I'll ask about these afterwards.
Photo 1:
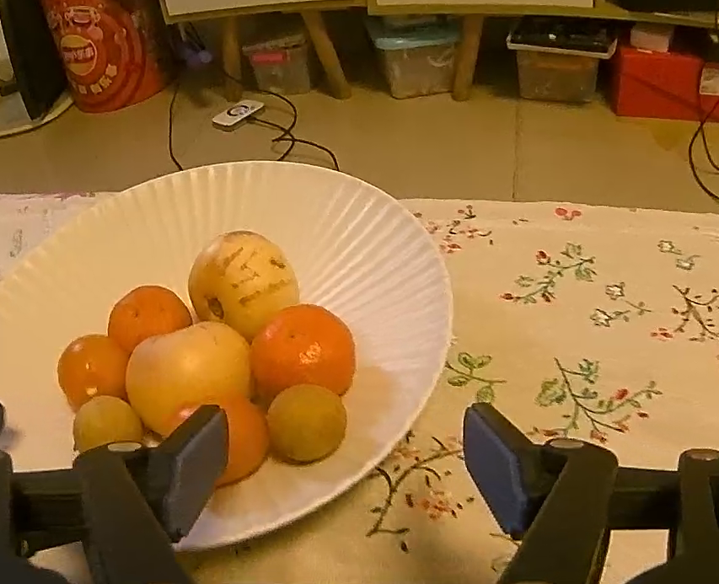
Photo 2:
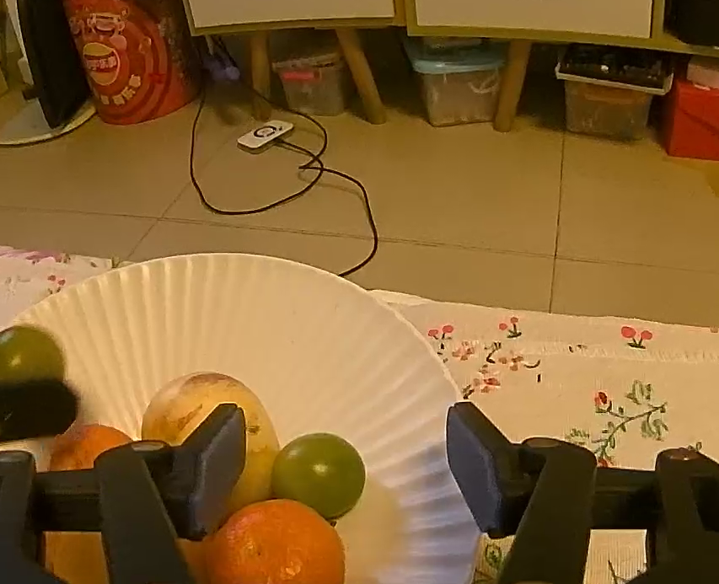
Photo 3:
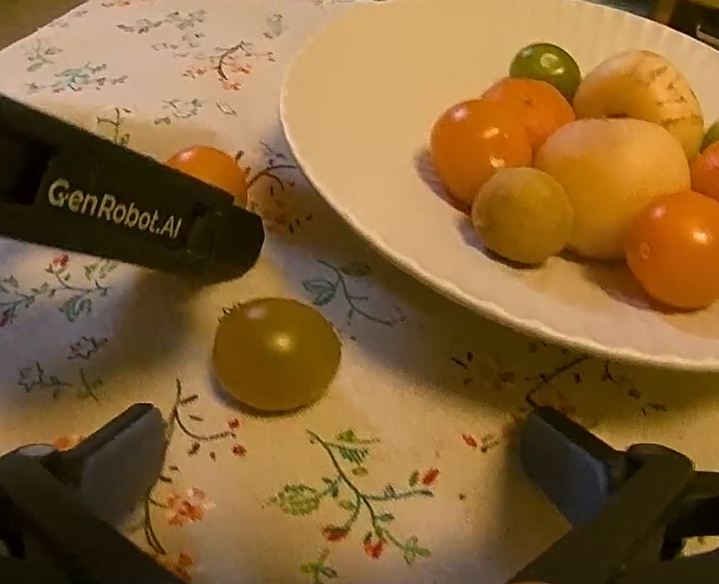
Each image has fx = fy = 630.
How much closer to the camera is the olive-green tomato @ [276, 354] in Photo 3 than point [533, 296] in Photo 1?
129 millimetres
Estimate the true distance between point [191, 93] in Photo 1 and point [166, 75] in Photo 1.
105 millimetres
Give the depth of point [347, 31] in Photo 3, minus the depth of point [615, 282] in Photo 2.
-503 millimetres
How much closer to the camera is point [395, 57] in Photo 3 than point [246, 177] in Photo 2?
760 millimetres
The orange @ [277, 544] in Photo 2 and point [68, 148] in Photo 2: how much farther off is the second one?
1035 millimetres
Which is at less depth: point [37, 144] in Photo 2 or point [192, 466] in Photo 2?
Point [192, 466] in Photo 2
